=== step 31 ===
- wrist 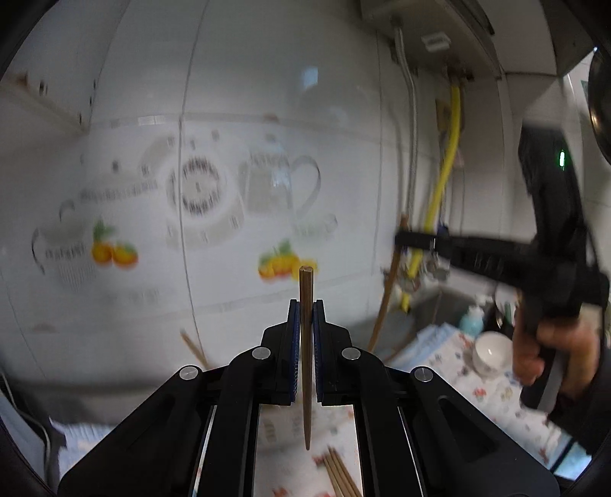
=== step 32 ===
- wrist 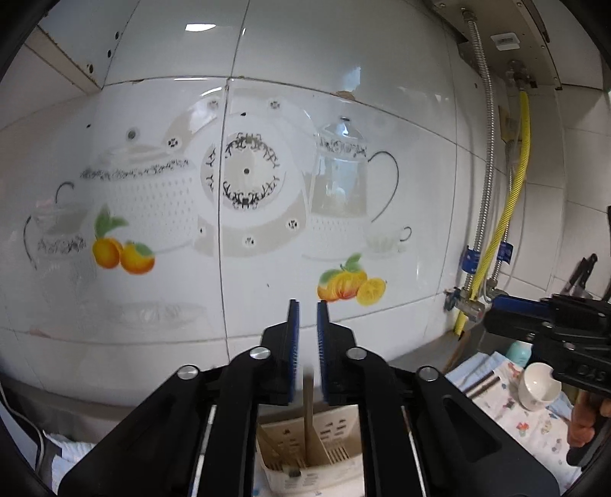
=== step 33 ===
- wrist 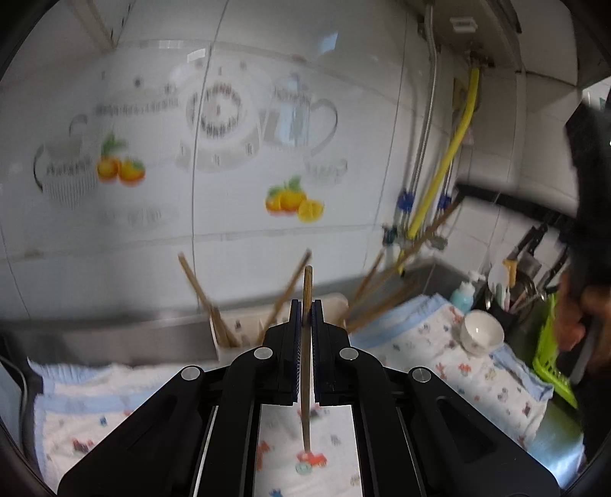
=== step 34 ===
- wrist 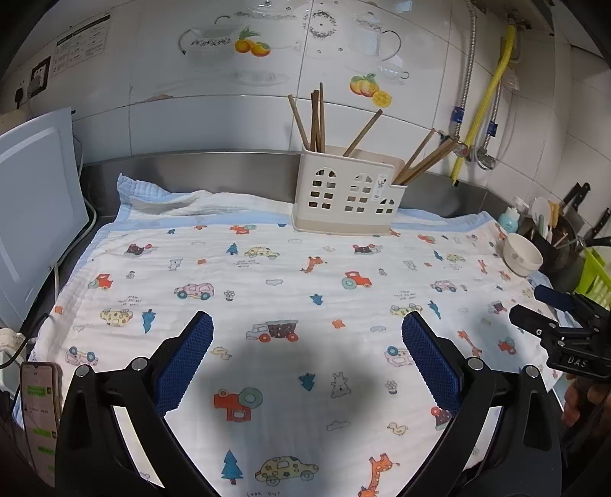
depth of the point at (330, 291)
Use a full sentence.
The point at (330, 291) lies at roughly 11.8 in from the camera.
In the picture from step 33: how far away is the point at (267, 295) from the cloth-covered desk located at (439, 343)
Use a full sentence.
A straight line from the cloth-covered desk located at (439, 343) to the point at (267, 295) would be 16.1 in long.
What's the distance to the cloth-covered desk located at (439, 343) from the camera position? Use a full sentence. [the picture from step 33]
Looking through the camera, the cloth-covered desk located at (439, 343) is about 17.9 in away.
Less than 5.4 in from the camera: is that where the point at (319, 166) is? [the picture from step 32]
no
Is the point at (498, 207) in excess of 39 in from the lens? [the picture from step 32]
no
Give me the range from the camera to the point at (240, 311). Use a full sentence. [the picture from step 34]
In camera coordinates, the point at (240, 311) has a depth of 9.9 in.
